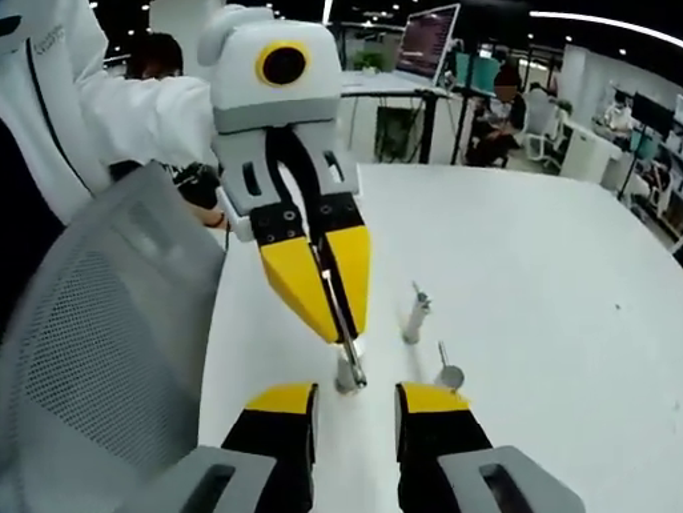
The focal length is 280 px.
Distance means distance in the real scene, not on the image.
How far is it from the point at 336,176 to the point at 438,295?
0.228 meters

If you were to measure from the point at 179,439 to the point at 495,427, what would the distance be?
29.8cm

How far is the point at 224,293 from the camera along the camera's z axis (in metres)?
0.313

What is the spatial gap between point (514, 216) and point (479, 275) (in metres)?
0.216

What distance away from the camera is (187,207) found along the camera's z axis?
12.84 inches

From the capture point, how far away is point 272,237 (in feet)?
0.384

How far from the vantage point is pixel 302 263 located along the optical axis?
0.371 ft

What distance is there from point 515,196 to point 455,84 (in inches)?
60.64

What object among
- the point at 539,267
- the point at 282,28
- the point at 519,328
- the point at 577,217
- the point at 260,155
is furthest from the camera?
the point at 577,217

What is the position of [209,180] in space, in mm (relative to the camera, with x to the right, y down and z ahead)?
(-467, -270, 897)

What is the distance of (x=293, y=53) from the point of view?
113 mm

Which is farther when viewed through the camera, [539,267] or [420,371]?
[539,267]

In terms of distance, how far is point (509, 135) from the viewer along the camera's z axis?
1.914 meters

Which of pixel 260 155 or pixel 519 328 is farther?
pixel 519 328

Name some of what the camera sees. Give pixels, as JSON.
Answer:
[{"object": "cotter pin", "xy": [352, 357]}]

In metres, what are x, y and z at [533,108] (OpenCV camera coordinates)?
(2.083, -1.617, 2.228)

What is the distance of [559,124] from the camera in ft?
7.688

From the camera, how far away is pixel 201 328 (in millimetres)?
297
